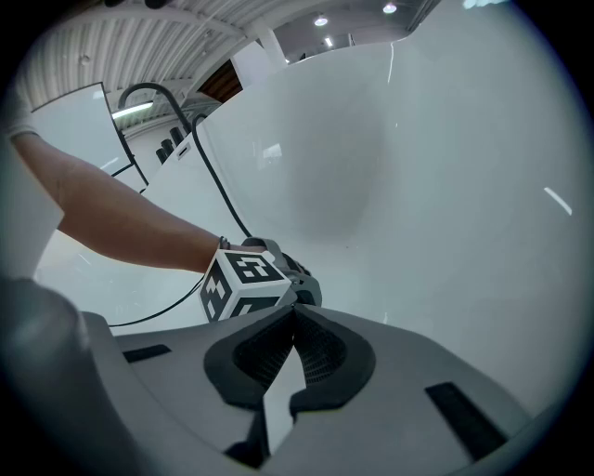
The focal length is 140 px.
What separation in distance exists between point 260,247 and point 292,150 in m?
0.243

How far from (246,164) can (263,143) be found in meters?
0.078

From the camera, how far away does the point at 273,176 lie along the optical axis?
14.12 inches

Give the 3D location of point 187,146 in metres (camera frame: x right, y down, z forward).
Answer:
(-0.380, -0.322, 0.389)

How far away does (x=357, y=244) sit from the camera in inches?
14.72

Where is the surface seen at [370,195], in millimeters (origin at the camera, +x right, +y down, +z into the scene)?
(182, -93, 299)

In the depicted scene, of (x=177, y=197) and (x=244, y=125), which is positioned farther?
(x=177, y=197)

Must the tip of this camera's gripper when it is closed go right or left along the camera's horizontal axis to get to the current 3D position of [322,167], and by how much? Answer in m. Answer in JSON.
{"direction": "right", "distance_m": 0.076}

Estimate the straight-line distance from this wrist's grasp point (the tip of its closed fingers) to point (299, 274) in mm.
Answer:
101

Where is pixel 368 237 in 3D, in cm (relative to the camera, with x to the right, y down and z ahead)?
(20.5, 0.6, 35.3)

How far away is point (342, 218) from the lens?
0.353 m

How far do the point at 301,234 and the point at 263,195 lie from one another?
0.530 ft

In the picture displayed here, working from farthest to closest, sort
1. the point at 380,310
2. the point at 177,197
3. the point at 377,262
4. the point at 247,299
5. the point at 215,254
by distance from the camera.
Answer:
the point at 177,197 → the point at 380,310 → the point at 377,262 → the point at 215,254 → the point at 247,299

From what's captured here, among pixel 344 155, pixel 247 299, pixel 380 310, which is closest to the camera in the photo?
pixel 247 299

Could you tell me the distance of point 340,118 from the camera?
9.29 inches

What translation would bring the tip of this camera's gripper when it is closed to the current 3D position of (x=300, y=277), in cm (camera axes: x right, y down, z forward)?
(1.8, 1.1, 10.1)

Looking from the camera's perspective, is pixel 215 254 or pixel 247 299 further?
pixel 215 254

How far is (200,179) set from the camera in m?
0.446

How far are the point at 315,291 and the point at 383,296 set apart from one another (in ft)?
1.133

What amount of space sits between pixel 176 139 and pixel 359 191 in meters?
0.701

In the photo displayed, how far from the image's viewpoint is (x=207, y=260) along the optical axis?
0.582 feet

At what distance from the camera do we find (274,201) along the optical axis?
396 mm

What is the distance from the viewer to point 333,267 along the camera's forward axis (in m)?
0.438

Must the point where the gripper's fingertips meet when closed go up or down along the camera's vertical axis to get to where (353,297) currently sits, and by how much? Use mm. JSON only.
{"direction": "down", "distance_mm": 166}

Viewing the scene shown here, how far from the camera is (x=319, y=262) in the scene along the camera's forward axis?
44.9 cm

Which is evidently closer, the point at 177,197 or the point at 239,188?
the point at 239,188

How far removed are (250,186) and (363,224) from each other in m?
0.336
